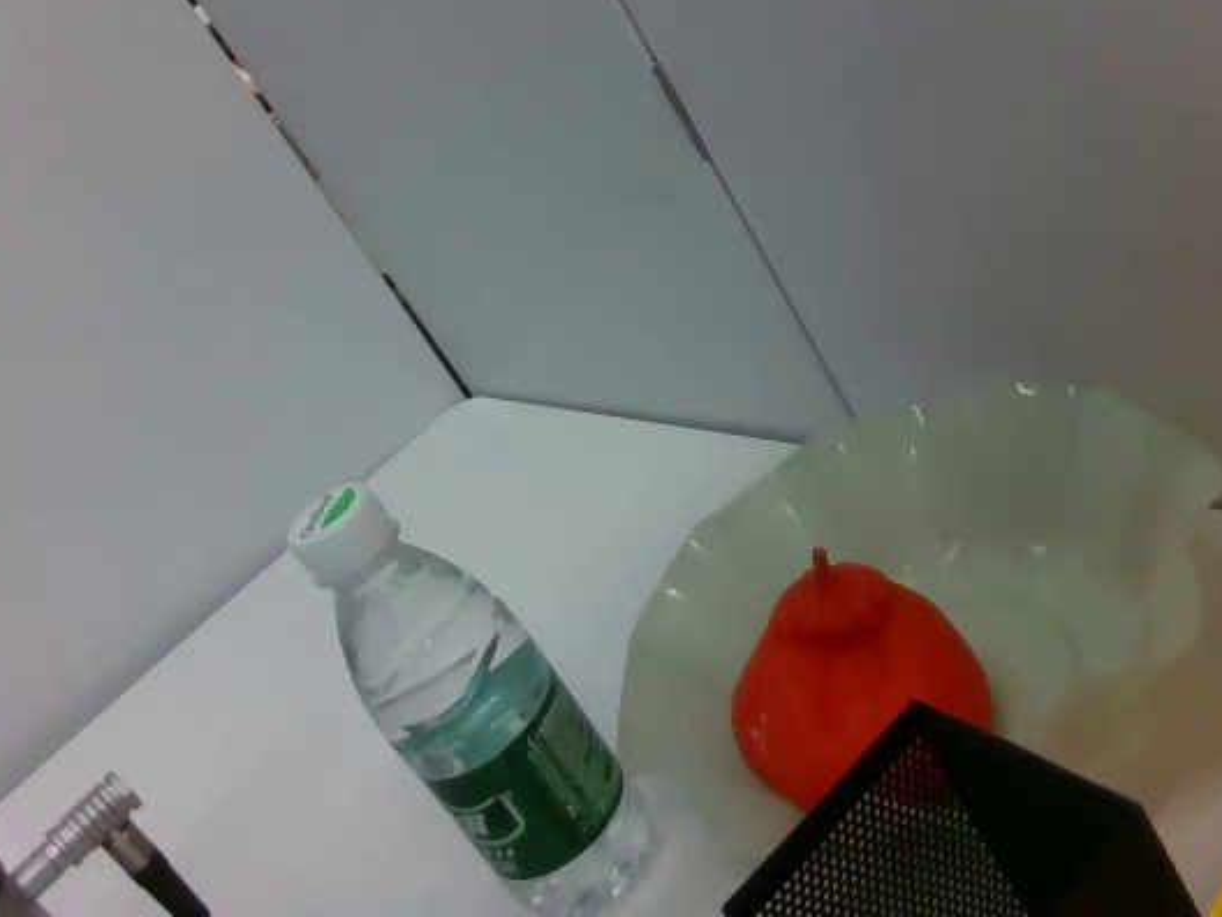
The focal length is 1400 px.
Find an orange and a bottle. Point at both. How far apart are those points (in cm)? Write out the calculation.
Orange: at (857, 675), depth ≈ 45.9 cm
Bottle: at (475, 721), depth ≈ 47.0 cm
Gap in the image plane ≈ 12.7 cm
Depth gap = 47.0 - 45.9 = 1.1 cm
Straight-line distance = sqrt(gap in the image plane^2 + depth gap^2) = sqrt(12.7^2 + 1.1^2) = 12.7 cm
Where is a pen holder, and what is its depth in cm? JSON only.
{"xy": [973, 825], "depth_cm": 35.8}
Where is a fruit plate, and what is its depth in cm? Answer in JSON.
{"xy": [1019, 478], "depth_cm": 53.6}
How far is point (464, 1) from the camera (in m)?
0.66
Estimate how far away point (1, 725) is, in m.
0.86
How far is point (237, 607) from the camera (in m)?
0.90
